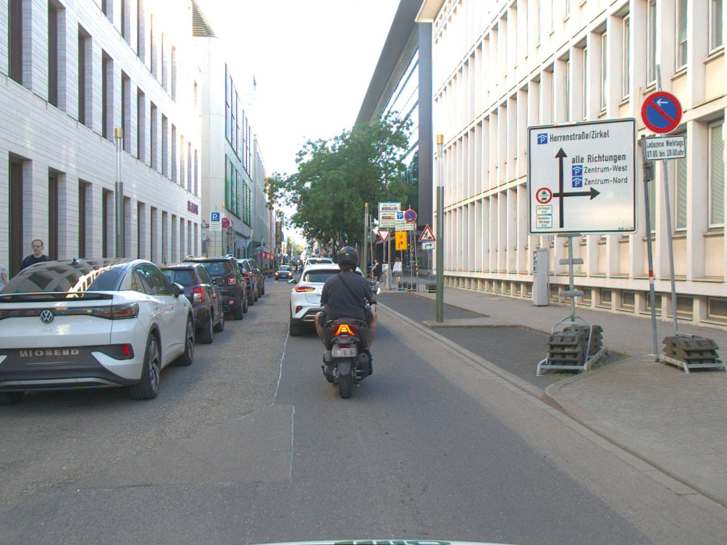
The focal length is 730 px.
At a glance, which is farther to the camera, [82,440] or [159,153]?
[159,153]

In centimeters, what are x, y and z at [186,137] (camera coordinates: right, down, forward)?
(-930, -676, 3839)

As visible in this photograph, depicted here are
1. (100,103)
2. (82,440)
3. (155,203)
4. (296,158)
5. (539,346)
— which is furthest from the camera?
(296,158)

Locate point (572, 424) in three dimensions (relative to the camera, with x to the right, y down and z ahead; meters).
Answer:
(2.07, 1.44, 7.33)

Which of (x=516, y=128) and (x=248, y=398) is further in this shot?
(x=516, y=128)

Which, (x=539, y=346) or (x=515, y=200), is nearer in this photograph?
(x=539, y=346)

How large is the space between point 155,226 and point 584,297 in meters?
18.3

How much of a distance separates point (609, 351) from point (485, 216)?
64.7 feet

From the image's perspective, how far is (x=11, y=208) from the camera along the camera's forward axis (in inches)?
628

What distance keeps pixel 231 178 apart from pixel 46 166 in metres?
46.7

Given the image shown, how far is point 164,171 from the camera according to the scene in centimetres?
3325

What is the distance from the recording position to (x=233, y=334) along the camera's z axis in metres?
15.8

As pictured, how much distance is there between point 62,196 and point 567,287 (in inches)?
573

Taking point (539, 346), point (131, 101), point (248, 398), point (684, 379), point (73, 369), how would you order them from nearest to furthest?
point (73, 369), point (248, 398), point (684, 379), point (539, 346), point (131, 101)

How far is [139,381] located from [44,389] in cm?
96

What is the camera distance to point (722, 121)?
14.0 metres

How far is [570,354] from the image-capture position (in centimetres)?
1051

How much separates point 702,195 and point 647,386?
7114 mm

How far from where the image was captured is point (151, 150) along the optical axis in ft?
96.4

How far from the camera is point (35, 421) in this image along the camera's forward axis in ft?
24.2

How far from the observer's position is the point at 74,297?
25.0 feet

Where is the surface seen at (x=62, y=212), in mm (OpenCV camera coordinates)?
(-7823, -1493, 18993)

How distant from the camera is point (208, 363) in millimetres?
11440
